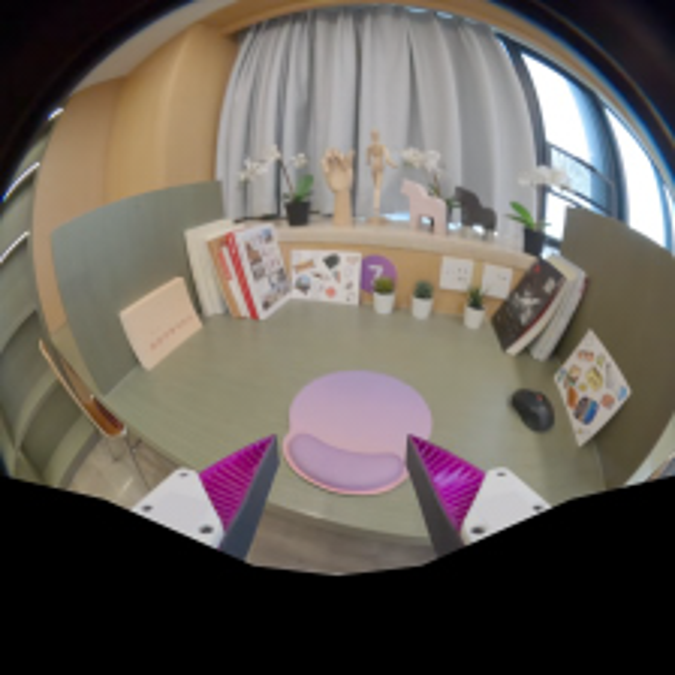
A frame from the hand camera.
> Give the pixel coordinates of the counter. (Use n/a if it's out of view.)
(182, 408)
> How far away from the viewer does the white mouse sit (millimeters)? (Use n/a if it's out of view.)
n/a
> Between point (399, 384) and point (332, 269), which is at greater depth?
Point (332, 269) is further away.
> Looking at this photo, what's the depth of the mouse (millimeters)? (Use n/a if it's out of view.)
About 354mm from the camera.
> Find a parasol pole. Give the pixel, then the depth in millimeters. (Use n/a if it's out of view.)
n/a
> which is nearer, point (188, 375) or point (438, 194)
The closer one is point (188, 375).
